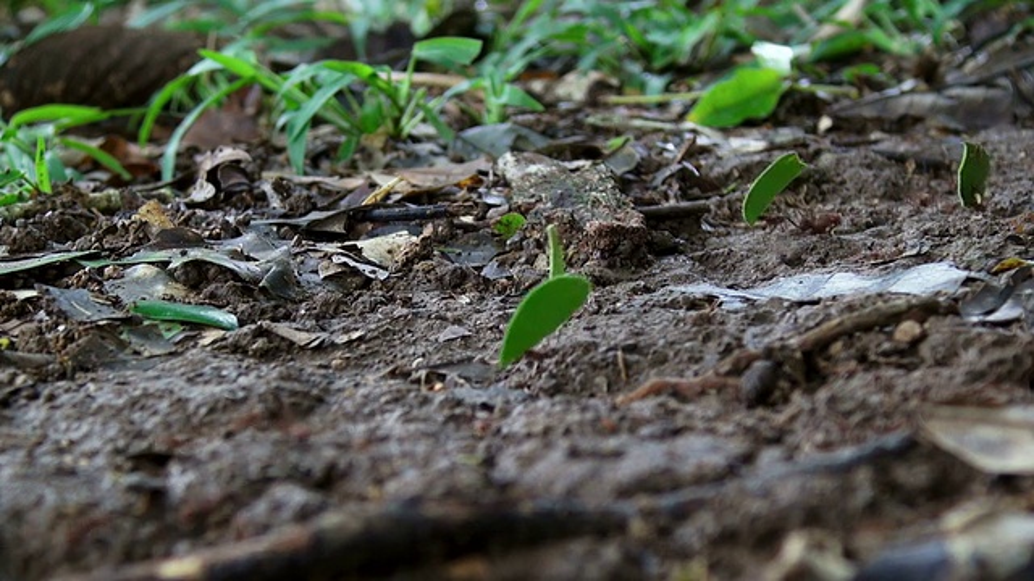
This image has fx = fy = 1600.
the blade of grass at (189, 121) depth value: 43 cm
the green leaf fragment at (184, 313) end-to-end length: 2 cm
the green leaf fragment at (184, 313) camera depth: 30 cm
